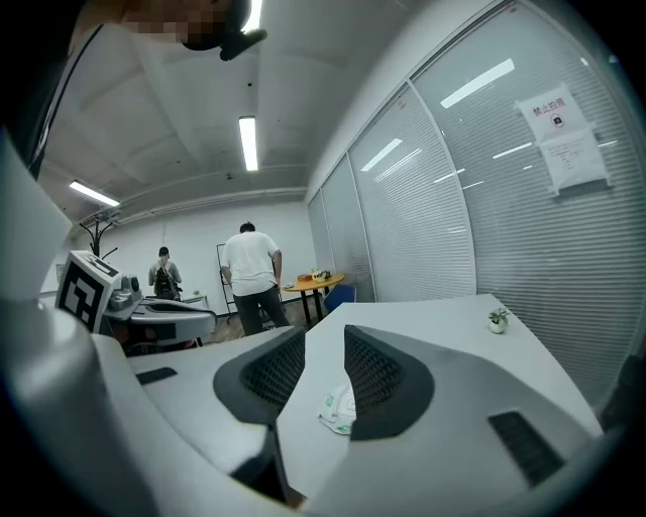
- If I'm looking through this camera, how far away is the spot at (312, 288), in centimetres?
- 207.1 cm.
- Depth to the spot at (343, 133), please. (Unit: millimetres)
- 1811 mm.
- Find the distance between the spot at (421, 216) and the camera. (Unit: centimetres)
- 109.2 cm.
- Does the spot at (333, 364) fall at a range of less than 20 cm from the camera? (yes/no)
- No.
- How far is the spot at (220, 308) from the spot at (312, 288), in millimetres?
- 3060 mm.
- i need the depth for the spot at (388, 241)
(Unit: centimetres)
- 153.2 cm.
